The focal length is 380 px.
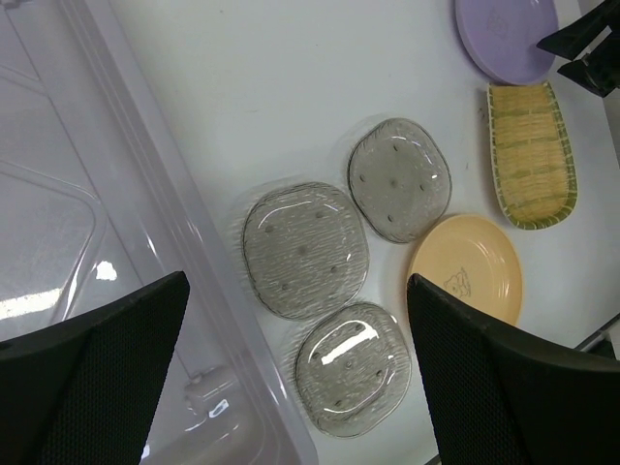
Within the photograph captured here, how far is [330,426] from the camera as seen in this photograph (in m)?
0.432

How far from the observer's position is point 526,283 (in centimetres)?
57.0

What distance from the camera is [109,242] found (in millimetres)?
349

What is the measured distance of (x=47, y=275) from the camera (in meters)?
0.330

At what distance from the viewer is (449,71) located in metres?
0.522

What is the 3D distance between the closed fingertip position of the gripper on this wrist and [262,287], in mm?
263

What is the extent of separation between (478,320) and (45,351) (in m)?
0.097

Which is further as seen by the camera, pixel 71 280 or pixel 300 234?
pixel 300 234

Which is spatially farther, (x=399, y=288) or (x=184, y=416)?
(x=399, y=288)

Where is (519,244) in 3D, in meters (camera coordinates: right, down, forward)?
(0.314, 0.013, 0.565)

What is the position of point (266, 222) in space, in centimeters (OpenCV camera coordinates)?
(-4.6, -1.5, 41.1)

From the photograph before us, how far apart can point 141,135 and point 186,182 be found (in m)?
0.051

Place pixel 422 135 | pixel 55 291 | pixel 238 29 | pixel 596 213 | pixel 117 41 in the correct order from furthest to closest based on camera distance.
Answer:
pixel 596 213, pixel 422 135, pixel 238 29, pixel 55 291, pixel 117 41

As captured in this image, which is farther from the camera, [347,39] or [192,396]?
[347,39]

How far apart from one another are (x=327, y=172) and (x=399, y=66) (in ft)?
0.591

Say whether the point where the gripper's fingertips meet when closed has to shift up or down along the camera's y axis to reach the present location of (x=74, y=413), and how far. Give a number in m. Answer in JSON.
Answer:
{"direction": "down", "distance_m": 0.020}

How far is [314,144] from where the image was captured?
437 mm

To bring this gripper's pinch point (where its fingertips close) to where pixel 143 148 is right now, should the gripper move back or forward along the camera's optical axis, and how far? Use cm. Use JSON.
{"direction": "forward", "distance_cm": 14.3}

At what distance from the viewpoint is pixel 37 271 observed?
0.327 m

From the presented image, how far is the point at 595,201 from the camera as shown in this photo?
2.106ft

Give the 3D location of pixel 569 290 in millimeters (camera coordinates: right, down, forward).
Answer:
(420, 88, 610)

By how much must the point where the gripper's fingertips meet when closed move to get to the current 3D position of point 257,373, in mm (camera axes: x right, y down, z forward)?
(-37, 95, 159)

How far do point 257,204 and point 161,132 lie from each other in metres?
0.151

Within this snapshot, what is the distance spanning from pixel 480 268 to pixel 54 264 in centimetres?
50.3

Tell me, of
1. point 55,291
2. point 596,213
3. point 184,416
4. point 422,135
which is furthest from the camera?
point 596,213

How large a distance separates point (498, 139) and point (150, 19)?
0.456 metres

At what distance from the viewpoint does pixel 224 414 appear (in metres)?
0.384
